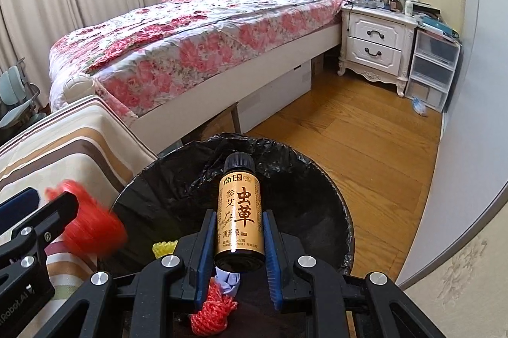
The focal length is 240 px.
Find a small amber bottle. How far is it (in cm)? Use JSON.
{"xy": [240, 249], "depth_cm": 9.5}
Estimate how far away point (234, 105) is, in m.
1.056
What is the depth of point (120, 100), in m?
0.614
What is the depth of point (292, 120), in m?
1.254
